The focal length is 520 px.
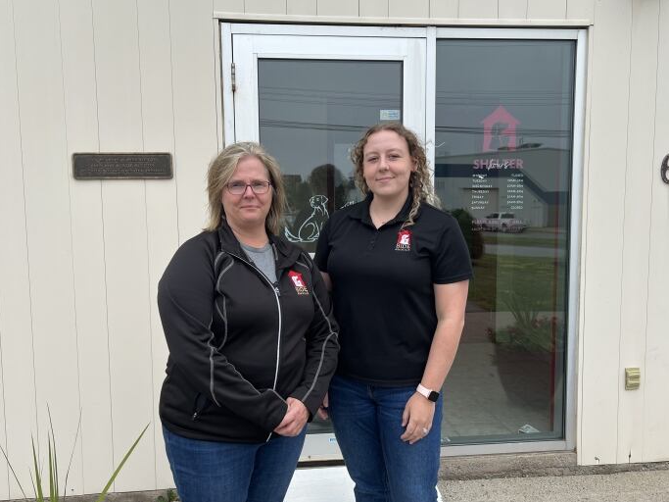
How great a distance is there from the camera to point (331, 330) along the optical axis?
1.79 meters

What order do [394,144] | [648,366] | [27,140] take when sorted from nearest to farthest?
1. [394,144]
2. [27,140]
3. [648,366]

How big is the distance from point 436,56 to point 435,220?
5.09ft

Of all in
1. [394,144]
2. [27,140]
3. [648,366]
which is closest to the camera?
[394,144]

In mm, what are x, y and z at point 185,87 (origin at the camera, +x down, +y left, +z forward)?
(-855, 781, 2714)

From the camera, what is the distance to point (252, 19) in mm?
2734

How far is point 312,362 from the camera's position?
5.64 ft

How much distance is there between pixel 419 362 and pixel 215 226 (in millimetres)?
833

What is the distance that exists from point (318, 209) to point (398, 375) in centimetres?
138

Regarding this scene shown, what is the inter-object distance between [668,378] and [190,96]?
126 inches

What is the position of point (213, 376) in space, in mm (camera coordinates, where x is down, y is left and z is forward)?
(356, 346, 1470)

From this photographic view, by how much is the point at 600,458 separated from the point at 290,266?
257 centimetres

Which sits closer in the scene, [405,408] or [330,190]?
[405,408]

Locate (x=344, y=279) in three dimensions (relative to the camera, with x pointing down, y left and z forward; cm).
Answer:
(10, -3, 183)

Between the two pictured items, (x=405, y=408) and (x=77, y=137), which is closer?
(x=405, y=408)

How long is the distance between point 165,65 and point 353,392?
1.93 meters

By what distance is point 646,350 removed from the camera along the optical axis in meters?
3.15

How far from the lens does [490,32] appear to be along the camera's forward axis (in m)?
2.97

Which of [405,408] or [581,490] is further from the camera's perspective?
[581,490]

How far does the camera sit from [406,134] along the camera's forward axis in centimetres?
183

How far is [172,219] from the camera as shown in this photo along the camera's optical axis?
275 centimetres

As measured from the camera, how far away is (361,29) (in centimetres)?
285

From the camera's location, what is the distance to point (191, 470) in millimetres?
1568
